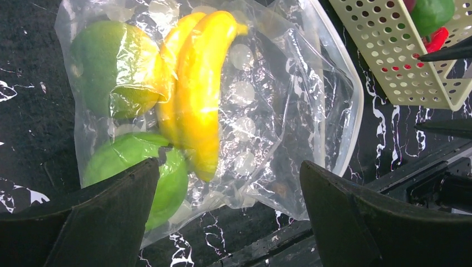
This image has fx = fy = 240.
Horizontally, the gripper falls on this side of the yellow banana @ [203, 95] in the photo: right
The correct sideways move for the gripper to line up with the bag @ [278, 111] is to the right.
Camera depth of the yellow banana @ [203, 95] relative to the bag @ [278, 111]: closer.
